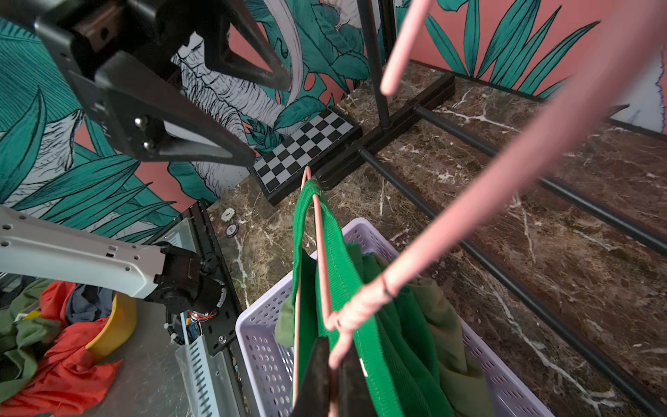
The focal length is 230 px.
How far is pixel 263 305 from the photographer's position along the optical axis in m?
0.364

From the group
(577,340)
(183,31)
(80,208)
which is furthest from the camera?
(80,208)

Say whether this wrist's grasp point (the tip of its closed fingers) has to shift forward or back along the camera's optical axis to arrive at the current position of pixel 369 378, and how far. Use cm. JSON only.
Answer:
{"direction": "forward", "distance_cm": 3.9}

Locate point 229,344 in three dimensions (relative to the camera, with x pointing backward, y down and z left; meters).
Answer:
(-0.433, 0.224, 0.187)

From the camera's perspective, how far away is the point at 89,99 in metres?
0.126

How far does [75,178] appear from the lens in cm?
50.7

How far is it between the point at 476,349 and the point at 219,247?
0.532 m

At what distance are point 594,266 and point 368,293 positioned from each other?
432 millimetres

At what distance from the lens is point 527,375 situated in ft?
0.938

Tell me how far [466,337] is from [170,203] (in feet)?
2.388

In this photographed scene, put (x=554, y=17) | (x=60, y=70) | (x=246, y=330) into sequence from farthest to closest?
(x=554, y=17)
(x=246, y=330)
(x=60, y=70)

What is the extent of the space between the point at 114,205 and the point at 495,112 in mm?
907

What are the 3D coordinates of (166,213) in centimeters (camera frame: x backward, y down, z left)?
(-65.7, -0.3, 46.1)

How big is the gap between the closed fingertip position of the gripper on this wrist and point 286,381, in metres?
0.335

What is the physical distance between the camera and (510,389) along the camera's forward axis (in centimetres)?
23.8

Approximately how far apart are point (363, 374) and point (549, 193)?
0.471 m

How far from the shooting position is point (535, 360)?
29.0 cm

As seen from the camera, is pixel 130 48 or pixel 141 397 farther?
pixel 141 397

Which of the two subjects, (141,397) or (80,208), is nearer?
(141,397)

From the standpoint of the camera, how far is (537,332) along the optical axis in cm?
30.2

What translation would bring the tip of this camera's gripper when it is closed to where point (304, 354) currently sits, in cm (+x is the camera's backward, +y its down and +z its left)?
(-7.0, 4.2, 1.9)

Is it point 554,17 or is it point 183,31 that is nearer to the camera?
point 183,31

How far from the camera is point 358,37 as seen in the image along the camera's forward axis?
0.677m

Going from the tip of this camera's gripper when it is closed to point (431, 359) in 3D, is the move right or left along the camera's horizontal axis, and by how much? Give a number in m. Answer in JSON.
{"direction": "right", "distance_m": 0.105}

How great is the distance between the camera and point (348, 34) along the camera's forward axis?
65.7cm

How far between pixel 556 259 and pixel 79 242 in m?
0.644

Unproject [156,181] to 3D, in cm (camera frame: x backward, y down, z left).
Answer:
(-59.7, -7.9, 44.6)
